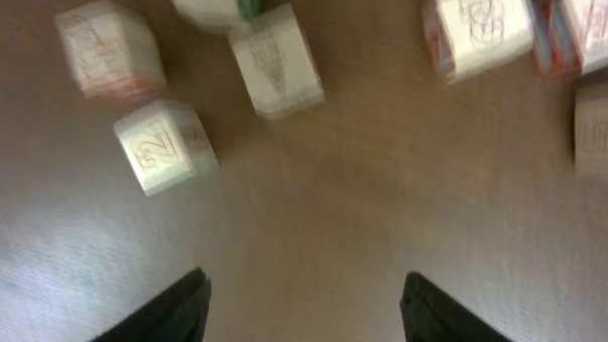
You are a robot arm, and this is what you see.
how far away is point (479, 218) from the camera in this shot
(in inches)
6.4 in

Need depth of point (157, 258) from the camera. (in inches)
7.7 in

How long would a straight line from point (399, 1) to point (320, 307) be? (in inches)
6.5 in

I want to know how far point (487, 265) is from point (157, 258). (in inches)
7.2 in

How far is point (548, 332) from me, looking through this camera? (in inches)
6.4 in

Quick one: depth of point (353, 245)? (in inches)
6.9 in

